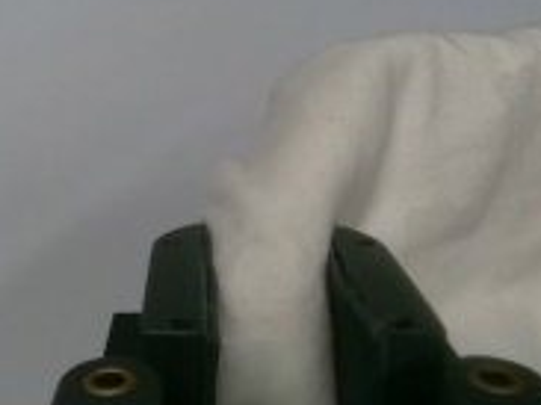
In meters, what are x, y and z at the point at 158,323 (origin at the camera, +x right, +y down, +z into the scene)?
(-0.014, 0.015, 0.076)

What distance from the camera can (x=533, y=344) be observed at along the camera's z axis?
14.1cm

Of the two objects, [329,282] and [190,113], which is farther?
[190,113]

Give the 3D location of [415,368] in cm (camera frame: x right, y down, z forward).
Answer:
(1.6, 1.9, 7.4)

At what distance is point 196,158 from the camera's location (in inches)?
9.47

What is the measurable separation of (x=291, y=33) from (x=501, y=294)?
0.192 metres

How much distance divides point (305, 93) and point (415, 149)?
22mm

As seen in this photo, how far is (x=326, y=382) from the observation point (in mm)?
90

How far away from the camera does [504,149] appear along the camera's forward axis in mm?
124

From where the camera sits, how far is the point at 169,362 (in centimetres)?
7.4

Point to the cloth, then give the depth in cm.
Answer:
(394, 184), 11.5 cm

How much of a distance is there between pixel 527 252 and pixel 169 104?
16.2 centimetres

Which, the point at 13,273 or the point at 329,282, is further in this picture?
the point at 13,273

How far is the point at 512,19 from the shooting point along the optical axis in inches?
12.78

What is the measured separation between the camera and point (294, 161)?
10.1 centimetres

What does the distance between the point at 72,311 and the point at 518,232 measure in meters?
0.128

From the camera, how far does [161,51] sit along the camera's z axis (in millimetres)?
277

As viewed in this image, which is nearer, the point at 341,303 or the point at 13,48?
the point at 341,303
